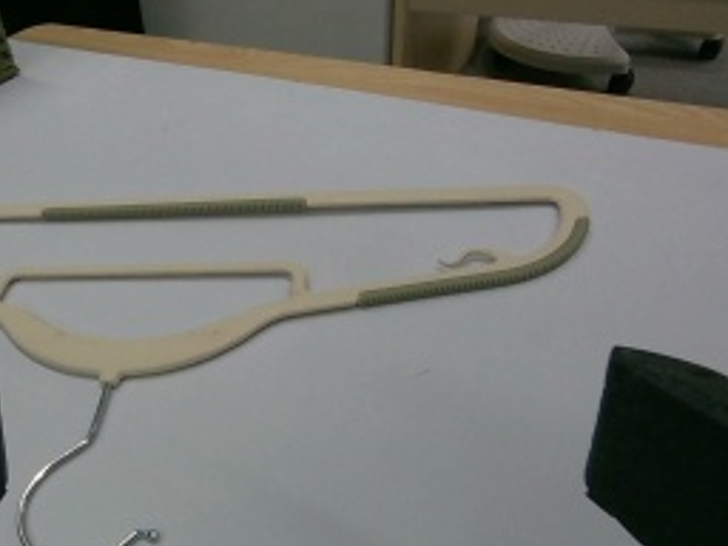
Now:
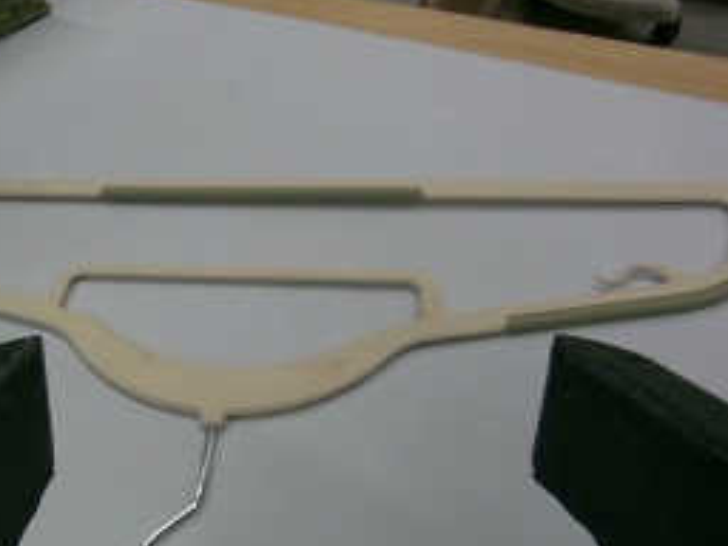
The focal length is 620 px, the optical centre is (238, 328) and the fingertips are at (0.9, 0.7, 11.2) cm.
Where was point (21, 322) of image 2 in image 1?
out of view
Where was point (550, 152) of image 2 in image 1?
[420, 167]
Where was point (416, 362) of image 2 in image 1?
[286, 331]
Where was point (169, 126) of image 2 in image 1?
[107, 160]
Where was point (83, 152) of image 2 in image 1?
[33, 183]
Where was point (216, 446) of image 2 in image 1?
[110, 399]
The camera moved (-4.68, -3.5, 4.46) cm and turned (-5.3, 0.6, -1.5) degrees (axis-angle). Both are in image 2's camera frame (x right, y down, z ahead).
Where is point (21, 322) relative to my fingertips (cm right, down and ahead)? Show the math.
In image 1: out of view, so can't triangulate
Estimated depth ~ 25.1 cm
Right of the camera = (x - centre x) * depth / focal length = (21 - 238) * 25.1 / 620 = -8.8 cm
Down from the camera = (y - centre y) * depth / focal length = (322 - 328) * 25.1 / 620 = -0.2 cm
From the fingertips = (right, down, depth) - fingertips = (-8.8, -0.2, 25.1) - (0.9, 0.7, 11.2) = (-9.7, -0.9, 13.9) cm
Between the fingers? no
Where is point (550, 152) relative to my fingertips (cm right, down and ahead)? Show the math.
In image 1: (420, 167)
Lens distortion: small
With the camera's turn undone = (420, 167) rotated by (5.3, -0.6, 1.5) degrees = (423, 110)
Parallax in x = 423 - 550 = -127 px
Pixels from centre = 423 - 238 = 185 px
Depth = (focal length * move right - pixels from centre * move ahead) / parallax = (620 * (-4.68) - 185 * 4.46) / (-127) = (-2901.6 - 825.1) / (-127) = -3726.7 / (-127) = 29.3 cm
Right of the camera ~ 14.9 cm
Down from the camera ~ -8.4 cm
From the fingertips = (right, down, depth) - fingertips = (14.9, -8.4, 29.3) - (0.9, 0.7, 11.2) = (14.0, -9.1, 18.1) cm
Between the fingers? no
